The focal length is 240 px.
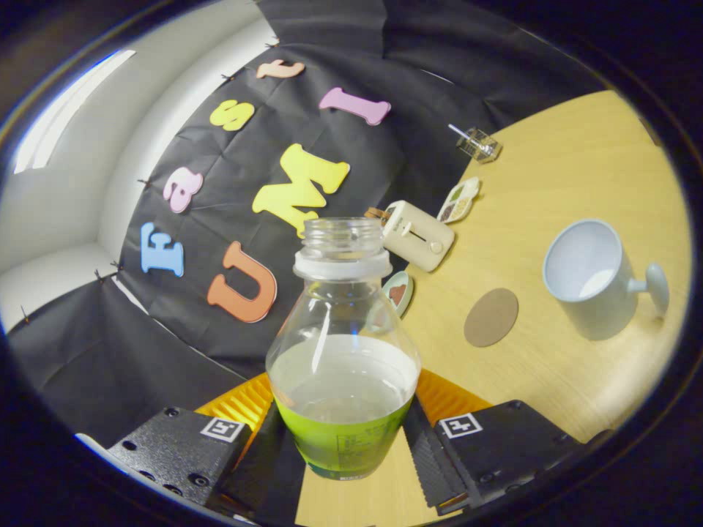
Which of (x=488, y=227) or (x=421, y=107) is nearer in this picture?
(x=488, y=227)

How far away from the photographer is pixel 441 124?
73.2 centimetres

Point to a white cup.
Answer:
(591, 282)

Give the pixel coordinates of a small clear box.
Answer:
(479, 145)

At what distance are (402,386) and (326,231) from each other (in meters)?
0.08

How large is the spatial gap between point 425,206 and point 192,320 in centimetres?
111.3

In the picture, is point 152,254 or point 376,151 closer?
point 376,151

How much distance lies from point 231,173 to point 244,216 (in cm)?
24.2

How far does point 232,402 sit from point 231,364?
0.98 metres

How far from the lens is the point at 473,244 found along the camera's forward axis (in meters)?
0.49

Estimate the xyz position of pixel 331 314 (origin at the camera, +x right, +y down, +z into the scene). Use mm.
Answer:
(-7, 22, 85)

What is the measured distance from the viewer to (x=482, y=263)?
409 millimetres

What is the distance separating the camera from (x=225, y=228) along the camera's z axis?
2.844 feet

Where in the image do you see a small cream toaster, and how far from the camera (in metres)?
[417, 236], 0.514 metres

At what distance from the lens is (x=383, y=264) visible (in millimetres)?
89

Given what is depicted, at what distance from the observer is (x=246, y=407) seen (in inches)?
3.18

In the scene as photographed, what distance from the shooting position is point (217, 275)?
2.879 feet

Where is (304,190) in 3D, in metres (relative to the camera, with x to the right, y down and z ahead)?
(-0.171, -0.312, 0.831)

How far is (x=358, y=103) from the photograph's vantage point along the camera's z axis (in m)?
0.75

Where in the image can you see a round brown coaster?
[491,316]

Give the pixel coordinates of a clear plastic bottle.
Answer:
[342,351]
